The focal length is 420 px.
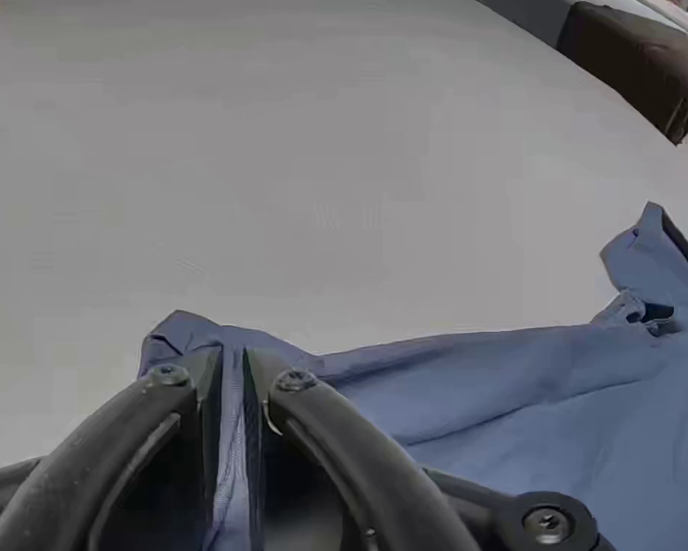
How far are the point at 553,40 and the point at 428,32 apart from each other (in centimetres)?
135.8

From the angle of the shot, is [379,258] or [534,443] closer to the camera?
[534,443]

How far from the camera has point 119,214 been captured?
1.025 ft

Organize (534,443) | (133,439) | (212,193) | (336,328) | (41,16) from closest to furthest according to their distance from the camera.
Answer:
(133,439) < (534,443) < (336,328) < (212,193) < (41,16)

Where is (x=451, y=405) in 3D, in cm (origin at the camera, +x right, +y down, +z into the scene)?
(6.4, 7.7, 23.8)

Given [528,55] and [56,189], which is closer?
[56,189]

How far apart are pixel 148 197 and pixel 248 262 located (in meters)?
0.113

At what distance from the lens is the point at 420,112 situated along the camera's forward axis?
1.626 feet

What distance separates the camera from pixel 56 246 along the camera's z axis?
279 millimetres

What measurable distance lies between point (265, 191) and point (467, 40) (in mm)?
608

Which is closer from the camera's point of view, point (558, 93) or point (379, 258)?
point (379, 258)

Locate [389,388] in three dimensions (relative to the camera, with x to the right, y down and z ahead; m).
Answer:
(0.027, 0.065, 0.240)

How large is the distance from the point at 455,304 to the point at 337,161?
182 millimetres

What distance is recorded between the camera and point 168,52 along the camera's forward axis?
49.6cm

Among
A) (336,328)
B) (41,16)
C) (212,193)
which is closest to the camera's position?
(336,328)

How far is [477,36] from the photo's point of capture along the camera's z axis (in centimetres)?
74.1

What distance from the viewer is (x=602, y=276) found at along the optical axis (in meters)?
0.382

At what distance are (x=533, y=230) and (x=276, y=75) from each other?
0.366m

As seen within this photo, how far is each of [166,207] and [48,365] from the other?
0.541 feet

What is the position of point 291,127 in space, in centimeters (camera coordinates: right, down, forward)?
(-5.4, -15.8, 42.7)

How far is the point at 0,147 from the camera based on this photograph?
324 millimetres

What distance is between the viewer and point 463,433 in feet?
0.784

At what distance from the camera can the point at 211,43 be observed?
0.531m
